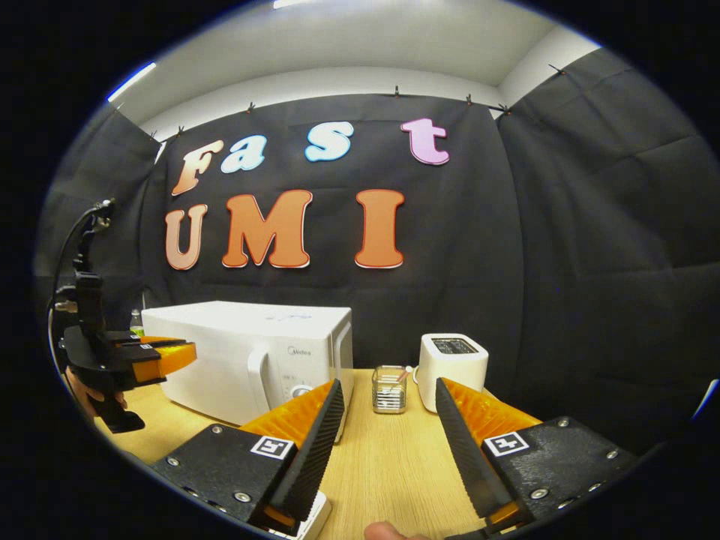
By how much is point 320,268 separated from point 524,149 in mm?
936

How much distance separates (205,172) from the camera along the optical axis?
0.794 m

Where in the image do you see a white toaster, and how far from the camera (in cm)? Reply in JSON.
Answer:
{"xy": [451, 360], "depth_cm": 38.2}

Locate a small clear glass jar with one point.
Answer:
[389, 388]

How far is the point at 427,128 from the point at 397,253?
23.75 inches

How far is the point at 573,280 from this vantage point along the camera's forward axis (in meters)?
0.479

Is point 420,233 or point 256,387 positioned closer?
point 256,387

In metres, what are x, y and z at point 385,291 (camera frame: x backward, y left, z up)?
(-0.743, -0.079, -0.076)

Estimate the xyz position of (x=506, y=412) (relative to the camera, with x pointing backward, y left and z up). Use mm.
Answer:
(-81, -71, -82)

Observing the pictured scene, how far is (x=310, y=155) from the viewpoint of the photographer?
779mm

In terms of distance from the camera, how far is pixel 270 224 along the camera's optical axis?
0.775 metres

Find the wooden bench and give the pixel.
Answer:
(391,458)

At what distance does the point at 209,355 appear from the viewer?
0.312m

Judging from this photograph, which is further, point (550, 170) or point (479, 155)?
point (479, 155)

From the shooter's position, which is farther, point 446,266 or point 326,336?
point 446,266

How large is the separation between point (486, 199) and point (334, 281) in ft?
2.043

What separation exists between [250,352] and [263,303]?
1.606ft

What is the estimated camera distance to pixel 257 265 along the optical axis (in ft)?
2.535

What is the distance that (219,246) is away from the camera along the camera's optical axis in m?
0.786

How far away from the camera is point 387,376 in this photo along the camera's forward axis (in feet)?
1.560
